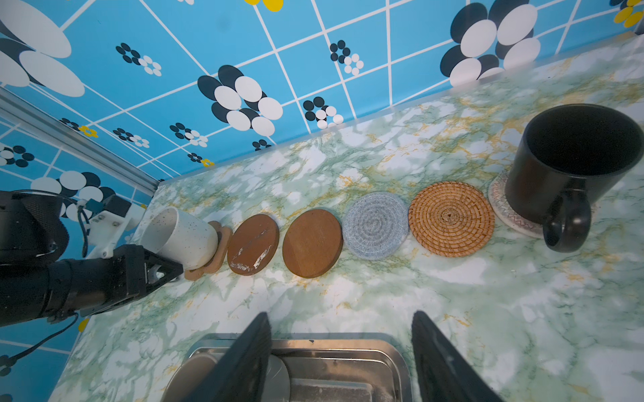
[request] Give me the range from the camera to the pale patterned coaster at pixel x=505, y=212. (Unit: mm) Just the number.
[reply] 286
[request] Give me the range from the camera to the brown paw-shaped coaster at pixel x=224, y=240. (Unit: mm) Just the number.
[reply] 456
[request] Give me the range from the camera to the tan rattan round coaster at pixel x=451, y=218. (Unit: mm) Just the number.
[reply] 308
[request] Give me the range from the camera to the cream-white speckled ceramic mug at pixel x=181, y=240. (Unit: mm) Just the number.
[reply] 384
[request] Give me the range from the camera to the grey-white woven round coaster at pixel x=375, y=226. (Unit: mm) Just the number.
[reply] 344
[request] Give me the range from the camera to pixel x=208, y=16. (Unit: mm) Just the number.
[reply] 380
